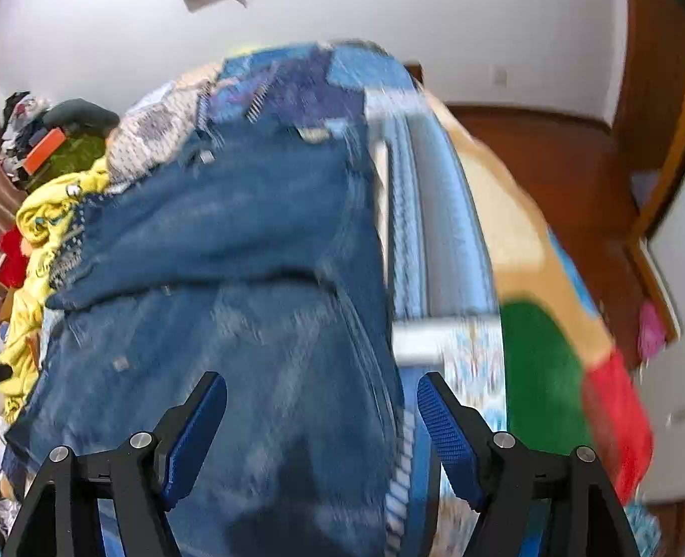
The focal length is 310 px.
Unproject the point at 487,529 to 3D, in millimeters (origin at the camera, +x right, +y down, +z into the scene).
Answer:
(31, 49, 41)

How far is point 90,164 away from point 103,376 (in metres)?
1.763

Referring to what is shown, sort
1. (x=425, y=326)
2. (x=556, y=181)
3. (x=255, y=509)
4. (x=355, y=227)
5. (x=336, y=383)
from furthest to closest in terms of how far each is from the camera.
(x=556, y=181), (x=355, y=227), (x=425, y=326), (x=336, y=383), (x=255, y=509)

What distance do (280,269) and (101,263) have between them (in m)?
0.275

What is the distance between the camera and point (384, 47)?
3.882ft

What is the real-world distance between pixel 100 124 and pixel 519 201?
1.993m

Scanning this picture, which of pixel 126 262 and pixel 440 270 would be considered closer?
pixel 440 270

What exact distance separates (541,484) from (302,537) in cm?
11.2

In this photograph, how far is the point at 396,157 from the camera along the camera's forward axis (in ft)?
1.160

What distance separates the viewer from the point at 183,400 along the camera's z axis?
176 millimetres

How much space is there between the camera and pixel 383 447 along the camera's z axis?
5.62 inches

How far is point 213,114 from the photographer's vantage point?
1.845ft

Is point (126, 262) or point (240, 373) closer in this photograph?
point (240, 373)

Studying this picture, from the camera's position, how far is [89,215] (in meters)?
0.385

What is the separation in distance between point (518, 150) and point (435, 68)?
0.575 metres

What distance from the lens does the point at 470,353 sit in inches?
7.68

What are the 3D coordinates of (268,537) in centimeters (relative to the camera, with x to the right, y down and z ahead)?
(-3.3, 12.2, 10.5)

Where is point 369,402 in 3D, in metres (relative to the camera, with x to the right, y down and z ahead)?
(0.016, 0.072, 0.169)

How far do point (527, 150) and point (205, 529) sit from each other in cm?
165.8

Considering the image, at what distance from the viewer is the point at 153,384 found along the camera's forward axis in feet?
0.619

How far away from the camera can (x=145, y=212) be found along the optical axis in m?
0.362

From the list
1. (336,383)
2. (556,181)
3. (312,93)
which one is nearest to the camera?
(336,383)

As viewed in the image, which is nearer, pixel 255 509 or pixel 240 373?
pixel 255 509
